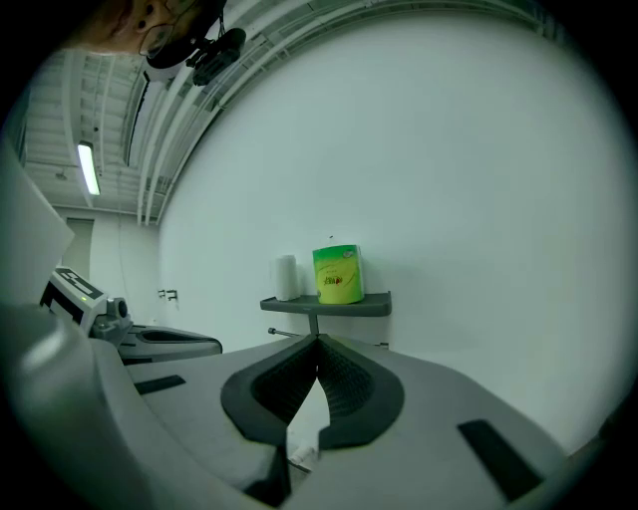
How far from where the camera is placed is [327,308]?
0.252 meters

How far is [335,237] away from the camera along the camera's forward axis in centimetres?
34.9

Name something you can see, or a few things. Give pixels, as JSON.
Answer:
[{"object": "long white ceiling tube lamp", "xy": [88, 166]}]

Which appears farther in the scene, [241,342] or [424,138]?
[241,342]

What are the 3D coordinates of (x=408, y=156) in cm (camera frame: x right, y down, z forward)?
(19.3, -21.7, 26.4)

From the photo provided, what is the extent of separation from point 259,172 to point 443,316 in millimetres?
691

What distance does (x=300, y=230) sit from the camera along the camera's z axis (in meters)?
0.400

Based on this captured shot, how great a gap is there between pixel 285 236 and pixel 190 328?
131.8 centimetres

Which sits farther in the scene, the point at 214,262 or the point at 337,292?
the point at 214,262

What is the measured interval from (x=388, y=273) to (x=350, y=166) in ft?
0.868

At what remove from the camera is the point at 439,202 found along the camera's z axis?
23.8 cm

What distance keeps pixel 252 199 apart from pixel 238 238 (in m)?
0.162

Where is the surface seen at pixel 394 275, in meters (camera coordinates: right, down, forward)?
(0.151, 0.038, 0.284)

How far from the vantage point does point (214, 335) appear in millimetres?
701

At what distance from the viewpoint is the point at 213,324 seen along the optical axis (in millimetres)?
697

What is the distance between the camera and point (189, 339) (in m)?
0.125

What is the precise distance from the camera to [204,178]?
83.4 centimetres
